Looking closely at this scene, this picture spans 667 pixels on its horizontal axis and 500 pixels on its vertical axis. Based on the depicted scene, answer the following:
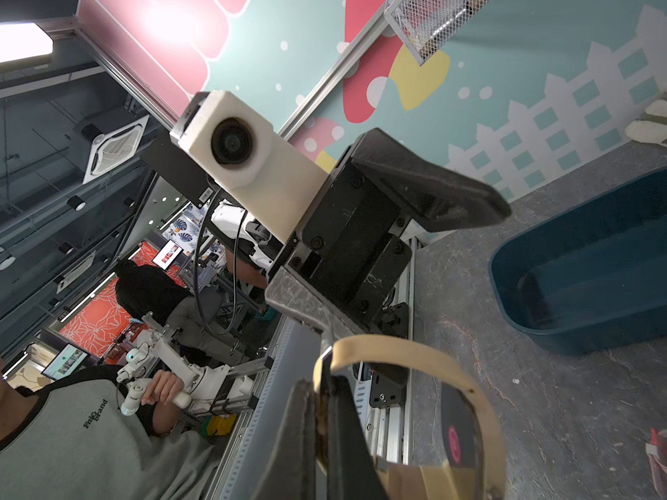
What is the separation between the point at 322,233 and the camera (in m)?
0.163

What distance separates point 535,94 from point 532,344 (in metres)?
0.411

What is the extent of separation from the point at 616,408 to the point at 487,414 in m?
0.327

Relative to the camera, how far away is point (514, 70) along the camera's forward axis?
503 mm

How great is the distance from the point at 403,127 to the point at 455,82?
11.7 cm

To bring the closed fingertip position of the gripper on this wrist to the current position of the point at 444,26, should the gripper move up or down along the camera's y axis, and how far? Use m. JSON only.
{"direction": "up", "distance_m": 0.325}

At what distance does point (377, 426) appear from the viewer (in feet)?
1.581

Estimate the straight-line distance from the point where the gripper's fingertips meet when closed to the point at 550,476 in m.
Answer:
0.349

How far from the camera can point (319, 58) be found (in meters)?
0.557

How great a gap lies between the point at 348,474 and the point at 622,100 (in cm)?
71.3

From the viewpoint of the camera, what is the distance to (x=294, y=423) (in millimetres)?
73

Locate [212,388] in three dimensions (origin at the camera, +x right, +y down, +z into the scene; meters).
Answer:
(-0.431, 0.454, 0.977)

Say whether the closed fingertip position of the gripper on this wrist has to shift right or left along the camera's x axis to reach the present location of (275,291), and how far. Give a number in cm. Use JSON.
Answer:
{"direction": "left", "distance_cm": 2.7}

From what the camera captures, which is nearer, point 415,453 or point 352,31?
point 415,453

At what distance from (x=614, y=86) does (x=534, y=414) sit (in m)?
0.516

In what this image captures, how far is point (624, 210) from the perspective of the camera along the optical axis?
0.393 m

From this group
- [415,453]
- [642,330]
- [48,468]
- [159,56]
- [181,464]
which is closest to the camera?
[642,330]

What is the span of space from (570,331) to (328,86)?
0.536 metres

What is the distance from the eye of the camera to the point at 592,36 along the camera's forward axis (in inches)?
18.03

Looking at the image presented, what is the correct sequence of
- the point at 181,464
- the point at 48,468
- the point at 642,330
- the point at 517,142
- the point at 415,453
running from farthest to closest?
the point at 181,464 > the point at 48,468 > the point at 517,142 > the point at 415,453 > the point at 642,330

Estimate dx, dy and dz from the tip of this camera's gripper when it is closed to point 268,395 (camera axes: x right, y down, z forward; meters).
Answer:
(-0.179, 0.329, 0.685)

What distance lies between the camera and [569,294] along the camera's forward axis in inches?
15.76

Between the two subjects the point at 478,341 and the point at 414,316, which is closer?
the point at 478,341

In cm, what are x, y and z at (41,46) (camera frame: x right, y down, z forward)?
(-58.5, -38.0, 51.4)

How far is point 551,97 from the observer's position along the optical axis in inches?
20.31

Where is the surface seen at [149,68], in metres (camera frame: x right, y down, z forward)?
(-0.446, -0.411, 0.641)

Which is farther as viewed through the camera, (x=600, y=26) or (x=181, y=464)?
(x=181, y=464)
